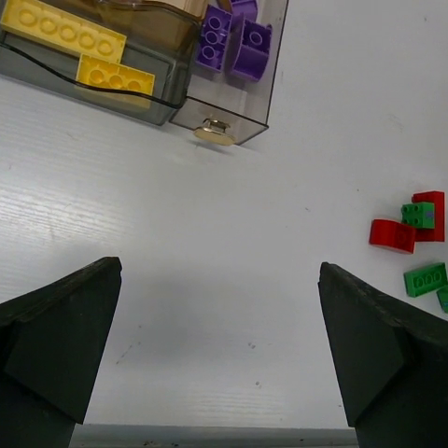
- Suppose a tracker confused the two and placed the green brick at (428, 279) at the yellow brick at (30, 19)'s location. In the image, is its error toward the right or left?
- left
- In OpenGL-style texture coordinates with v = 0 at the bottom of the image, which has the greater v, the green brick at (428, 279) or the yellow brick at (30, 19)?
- the yellow brick
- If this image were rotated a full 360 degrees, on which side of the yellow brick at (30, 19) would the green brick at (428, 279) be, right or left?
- right
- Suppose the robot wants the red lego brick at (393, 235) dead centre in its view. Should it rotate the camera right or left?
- right
